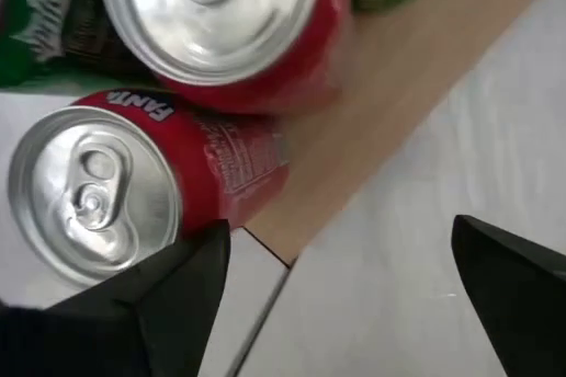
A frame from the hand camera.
Operator: Move the end effector until it points at the silver lid at x=208, y=31 — how far in each direction, sideways and vertical?
Robot: left by 4 cm, up by 6 cm
Operator: so is the red can at x=242, y=43 left of the tool tip or what
Write 1 for yes and 0 for no.
Robot: 1
Operator: Given the wrist camera frame, should the end effector be moved up or down to point directly at the red can at x=242, y=43?
Robot: up
Operator: For the fingers to point straight at the green aluminium beverage can at x=40, y=46, how much horizontal and vertical travel is needed?
Robot: left by 9 cm, up by 6 cm
